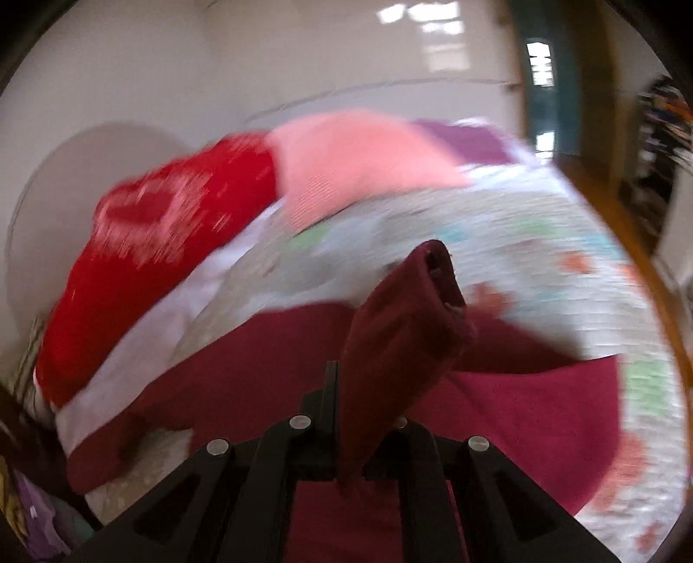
How far off is point (520,189) from whoever took this picture?
(1) 456 mm (2) 245 mm
(1) 456 mm
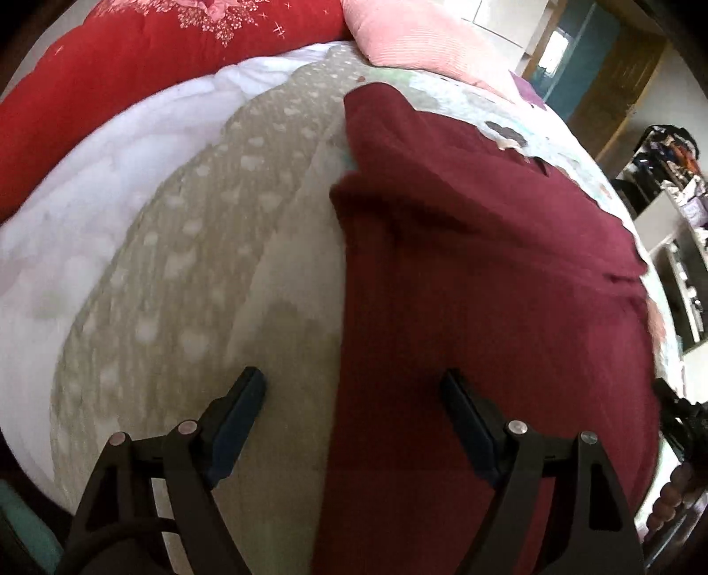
How far off is point (369,393) from whoever took this picture?
(1) 76 mm (2) 165 mm (3) 112 mm (4) 52 mm
(3) 112 mm
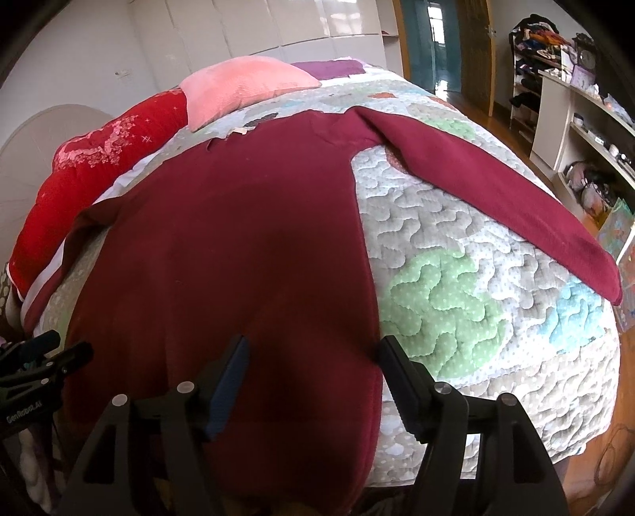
How far off is point (512,204) from whoever took this picture?
(1) 595 mm (2) 154 mm (3) 79 mm (4) 303 mm
(2) 154 mm
